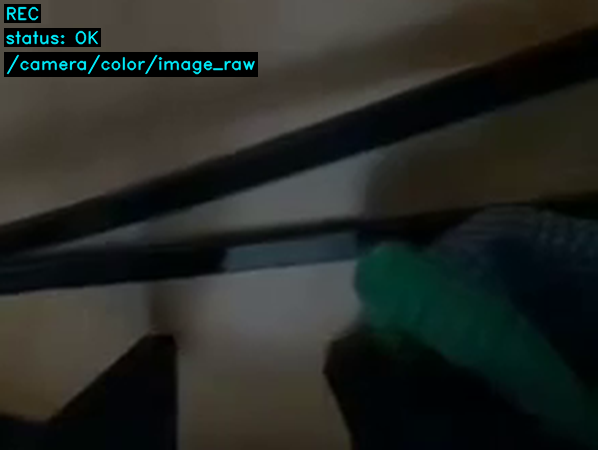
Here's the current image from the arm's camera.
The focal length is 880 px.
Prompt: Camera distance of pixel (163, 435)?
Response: That's 89 millimetres.

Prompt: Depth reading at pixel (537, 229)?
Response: The depth is 99 millimetres.

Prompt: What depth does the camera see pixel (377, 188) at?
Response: I'd estimate 99 millimetres.

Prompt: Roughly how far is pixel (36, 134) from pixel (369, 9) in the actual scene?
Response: They're about 39 millimetres apart.

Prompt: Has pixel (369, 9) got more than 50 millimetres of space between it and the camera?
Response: Yes.

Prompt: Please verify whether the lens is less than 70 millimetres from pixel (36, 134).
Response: No.

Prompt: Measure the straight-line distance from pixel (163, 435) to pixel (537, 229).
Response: Straight line: 46 millimetres.

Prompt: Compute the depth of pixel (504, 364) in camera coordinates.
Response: Approximately 99 millimetres.

